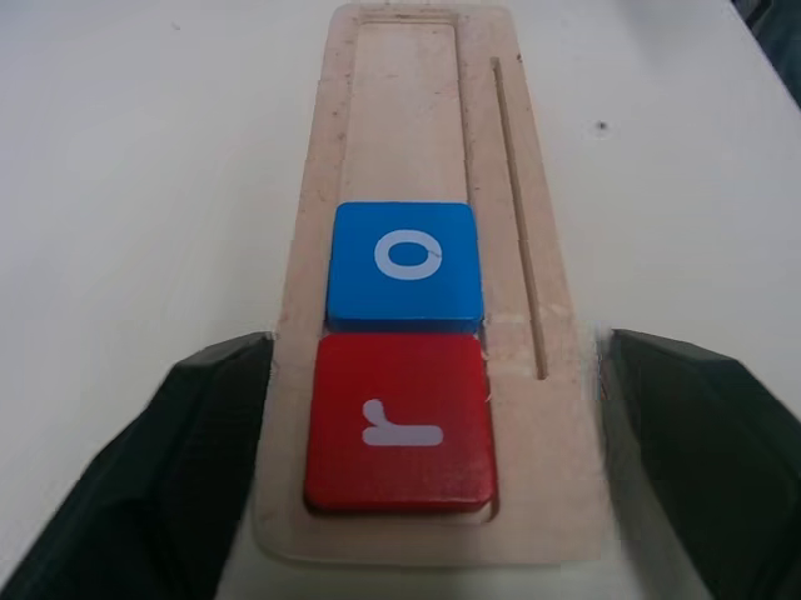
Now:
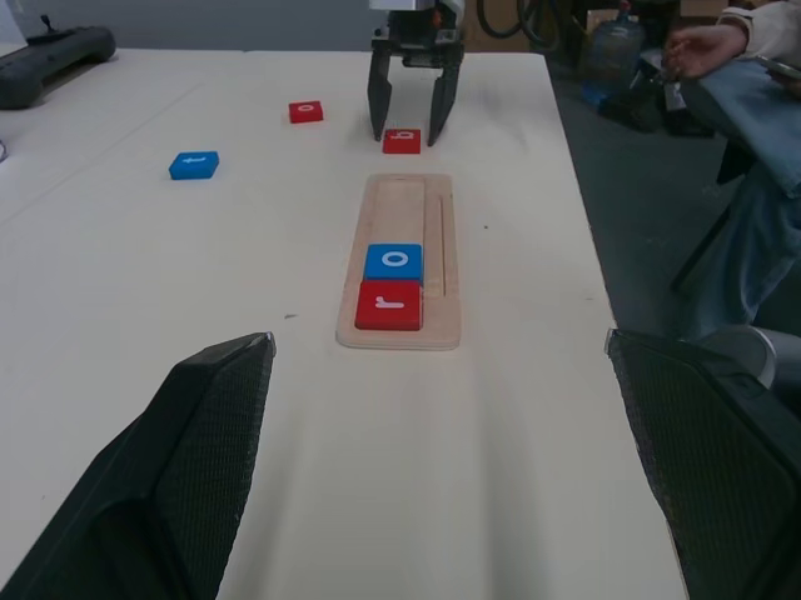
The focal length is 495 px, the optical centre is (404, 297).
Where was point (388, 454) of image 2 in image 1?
out of view
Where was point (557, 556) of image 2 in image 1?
out of view
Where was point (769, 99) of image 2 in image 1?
out of view
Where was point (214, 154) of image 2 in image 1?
out of view
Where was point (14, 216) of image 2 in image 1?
out of view
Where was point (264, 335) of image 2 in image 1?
on the gripper
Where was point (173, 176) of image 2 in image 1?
out of view
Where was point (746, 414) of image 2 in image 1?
on the gripper
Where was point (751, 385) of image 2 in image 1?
on the gripper
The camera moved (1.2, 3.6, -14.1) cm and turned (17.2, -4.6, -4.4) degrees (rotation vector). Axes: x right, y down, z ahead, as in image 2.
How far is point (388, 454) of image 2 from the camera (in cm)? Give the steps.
In image 1: out of view, so can't triangulate
Depth ≈ 20.6 cm
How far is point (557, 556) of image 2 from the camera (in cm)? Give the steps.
In image 1: out of view, so can't triangulate
Depth ≈ 17.4 cm
